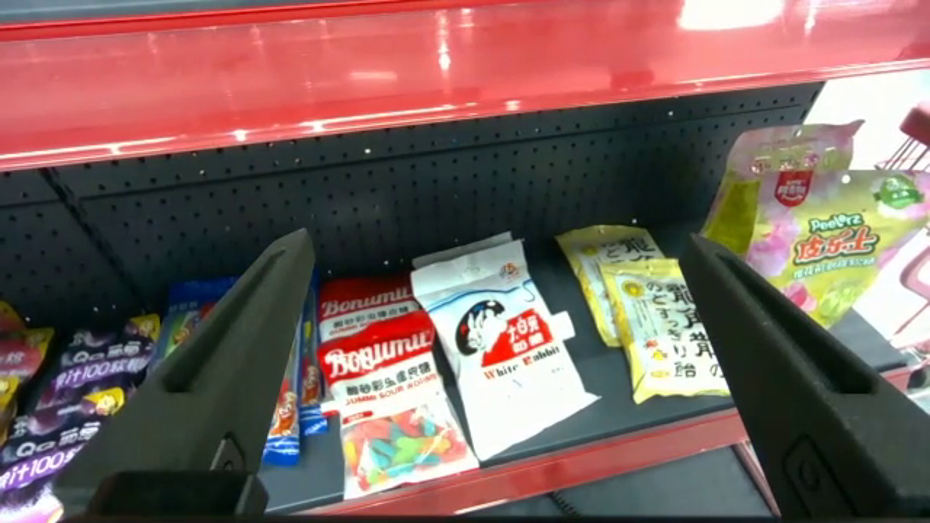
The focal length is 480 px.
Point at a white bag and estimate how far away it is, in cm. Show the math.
Position in the image: (502, 342)
Edge pixels: (471, 253), (540, 431)
Span in the image = √((540 − 471)² + (431 − 253)²) = 191 px
True span ≈ 21.4 cm
Depth = focal length × true span / span in the image = 480 × 21.4 / 191 = 53.8 cm
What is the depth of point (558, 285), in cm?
62.2
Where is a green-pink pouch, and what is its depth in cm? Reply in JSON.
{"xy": [829, 217], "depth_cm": 48.2}
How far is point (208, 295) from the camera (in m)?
0.56
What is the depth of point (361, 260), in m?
0.63
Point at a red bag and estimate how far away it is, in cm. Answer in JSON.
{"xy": [378, 349], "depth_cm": 49.9}
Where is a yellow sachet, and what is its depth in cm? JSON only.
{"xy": [661, 327], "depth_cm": 54.7}
